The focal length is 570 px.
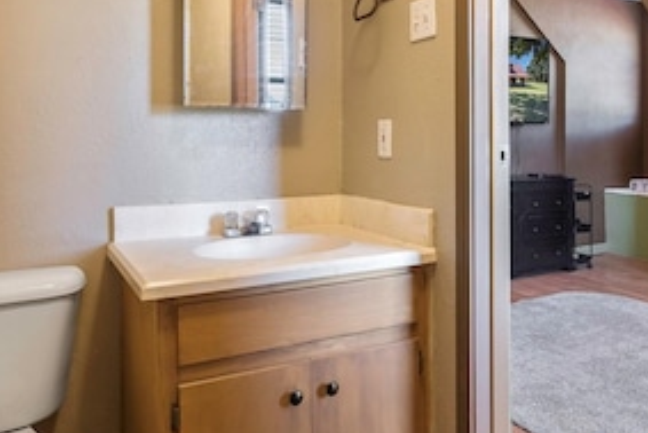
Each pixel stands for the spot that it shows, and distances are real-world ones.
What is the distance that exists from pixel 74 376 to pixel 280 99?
3.46 feet

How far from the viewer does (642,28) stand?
547 cm

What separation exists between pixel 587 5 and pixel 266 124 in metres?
4.55

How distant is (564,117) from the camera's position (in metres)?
5.19

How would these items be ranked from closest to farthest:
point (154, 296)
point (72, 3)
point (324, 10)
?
point (154, 296)
point (72, 3)
point (324, 10)

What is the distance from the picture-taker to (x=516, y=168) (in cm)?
501

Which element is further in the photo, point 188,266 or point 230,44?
point 230,44

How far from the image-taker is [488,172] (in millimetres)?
1473

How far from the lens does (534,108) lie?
5020 millimetres

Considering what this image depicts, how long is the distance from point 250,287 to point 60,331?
0.56 meters

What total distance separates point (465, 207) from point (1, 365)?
4.03 ft

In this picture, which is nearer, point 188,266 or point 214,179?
point 188,266

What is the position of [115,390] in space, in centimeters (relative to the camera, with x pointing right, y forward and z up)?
(-64, 179, -51)

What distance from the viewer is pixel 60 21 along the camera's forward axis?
1.57 meters

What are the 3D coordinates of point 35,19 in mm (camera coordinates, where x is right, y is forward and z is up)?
(-824, 1539, 569)

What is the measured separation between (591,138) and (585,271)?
4.59 ft

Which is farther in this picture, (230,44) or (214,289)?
(230,44)

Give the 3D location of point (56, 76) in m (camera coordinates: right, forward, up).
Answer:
(-0.78, 1.59, 0.41)

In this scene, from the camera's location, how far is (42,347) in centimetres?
150

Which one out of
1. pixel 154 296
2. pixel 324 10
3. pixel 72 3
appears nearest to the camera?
pixel 154 296

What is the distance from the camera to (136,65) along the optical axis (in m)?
1.69

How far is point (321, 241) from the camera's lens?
180 cm

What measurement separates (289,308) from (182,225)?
56 cm
